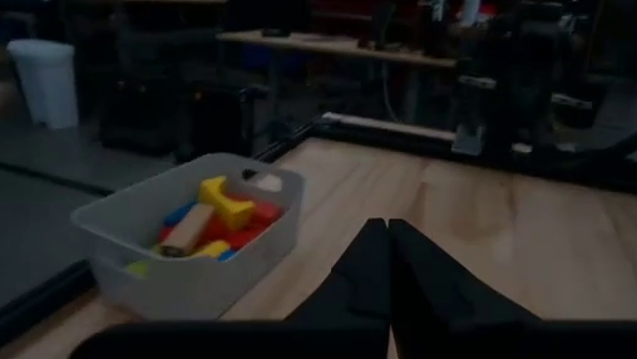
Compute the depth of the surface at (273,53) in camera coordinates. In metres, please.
In this image, the depth of the surface at (273,53) is roughly 3.532 metres.
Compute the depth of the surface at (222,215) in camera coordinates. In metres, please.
In this image, the depth of the surface at (222,215) is roughly 0.460 metres.
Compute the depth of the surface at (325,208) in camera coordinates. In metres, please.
In this image, the depth of the surface at (325,208) is roughly 0.564 metres.
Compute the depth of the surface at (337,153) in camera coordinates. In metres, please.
In this image, the depth of the surface at (337,153) is roughly 0.753 metres.
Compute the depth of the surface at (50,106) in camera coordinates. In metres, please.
In this image, the depth of the surface at (50,106) is roughly 3.231 metres.
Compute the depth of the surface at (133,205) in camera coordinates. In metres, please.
In this image, the depth of the surface at (133,205) is roughly 0.423 metres.
